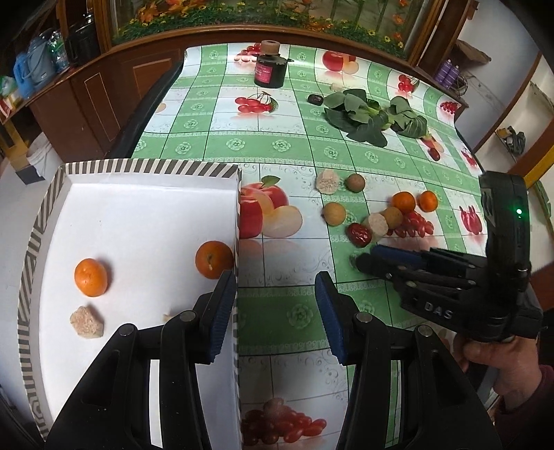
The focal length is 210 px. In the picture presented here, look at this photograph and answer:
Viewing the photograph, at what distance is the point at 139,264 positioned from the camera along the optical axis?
0.164 meters

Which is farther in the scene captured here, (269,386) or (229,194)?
(229,194)

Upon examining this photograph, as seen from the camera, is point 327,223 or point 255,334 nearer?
point 255,334

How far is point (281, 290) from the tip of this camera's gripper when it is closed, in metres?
0.059

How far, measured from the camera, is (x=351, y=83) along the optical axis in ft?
1.292

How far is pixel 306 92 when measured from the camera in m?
0.348

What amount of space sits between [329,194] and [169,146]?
21.2cm

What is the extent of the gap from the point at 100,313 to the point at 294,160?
0.273 metres

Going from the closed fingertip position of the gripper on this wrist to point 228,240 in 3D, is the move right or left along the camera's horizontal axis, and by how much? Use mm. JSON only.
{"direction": "left", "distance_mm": 43}

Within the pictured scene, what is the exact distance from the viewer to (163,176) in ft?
0.627

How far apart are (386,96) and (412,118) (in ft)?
0.464

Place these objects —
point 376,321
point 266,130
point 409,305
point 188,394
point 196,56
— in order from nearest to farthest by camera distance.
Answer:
point 188,394 → point 376,321 → point 409,305 → point 266,130 → point 196,56

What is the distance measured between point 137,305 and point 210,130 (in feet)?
0.763

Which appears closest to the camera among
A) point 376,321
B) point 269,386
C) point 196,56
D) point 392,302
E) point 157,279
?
point 376,321

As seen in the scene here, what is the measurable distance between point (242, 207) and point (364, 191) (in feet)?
0.496

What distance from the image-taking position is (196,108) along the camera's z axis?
0.934 feet

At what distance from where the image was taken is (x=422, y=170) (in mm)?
298

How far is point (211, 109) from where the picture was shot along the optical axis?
11.26 inches

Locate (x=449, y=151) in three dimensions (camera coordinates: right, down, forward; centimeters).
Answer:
(43.0, -18.4, 36.9)

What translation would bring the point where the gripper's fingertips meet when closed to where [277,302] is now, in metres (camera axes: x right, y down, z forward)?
(0.003, 0.032, 0.049)

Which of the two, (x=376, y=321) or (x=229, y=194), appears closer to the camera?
(x=376, y=321)

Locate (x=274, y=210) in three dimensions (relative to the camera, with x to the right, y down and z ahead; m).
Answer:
(0.000, -0.016, 0.220)

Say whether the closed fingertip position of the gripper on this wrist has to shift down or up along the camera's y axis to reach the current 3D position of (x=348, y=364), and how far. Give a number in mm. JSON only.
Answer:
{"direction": "down", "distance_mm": 18}

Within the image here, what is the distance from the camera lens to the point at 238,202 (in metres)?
0.176

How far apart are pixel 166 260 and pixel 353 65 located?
53.7cm

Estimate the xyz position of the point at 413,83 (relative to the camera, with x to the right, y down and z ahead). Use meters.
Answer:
(0.370, -0.382, 0.382)

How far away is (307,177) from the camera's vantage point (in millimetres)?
246
